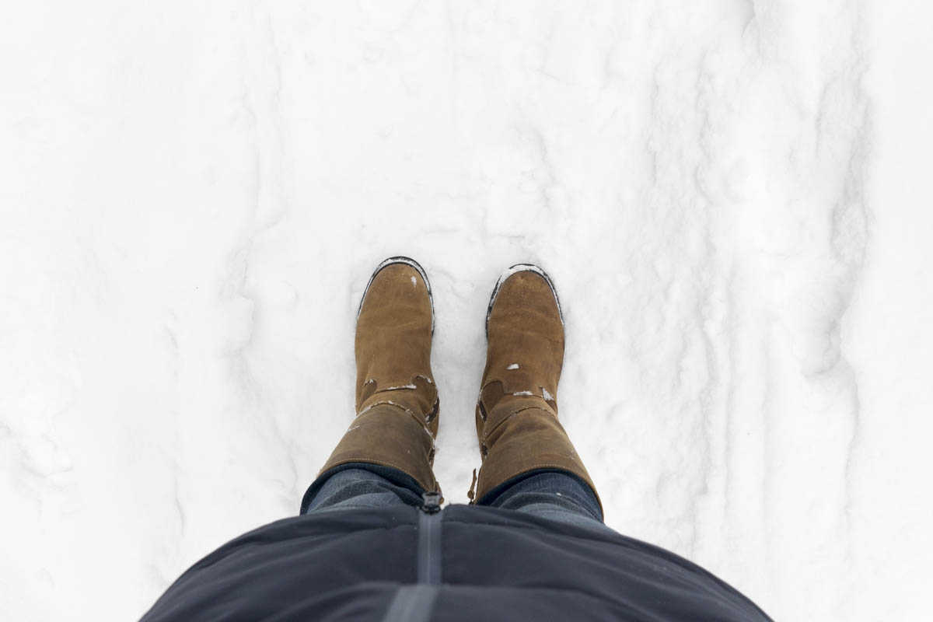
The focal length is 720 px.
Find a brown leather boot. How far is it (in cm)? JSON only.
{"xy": [522, 383], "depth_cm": 94.2}
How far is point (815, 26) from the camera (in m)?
0.86
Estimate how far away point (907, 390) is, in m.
0.85
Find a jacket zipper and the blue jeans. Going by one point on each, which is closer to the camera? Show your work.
Jacket zipper: at (429, 539), depth ~ 53.6 cm
Blue jeans: at (407, 490), depth ~ 77.1 cm
Compare the depths: 53.6 < 77.1
Closer to the camera: jacket zipper
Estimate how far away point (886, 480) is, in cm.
87.1
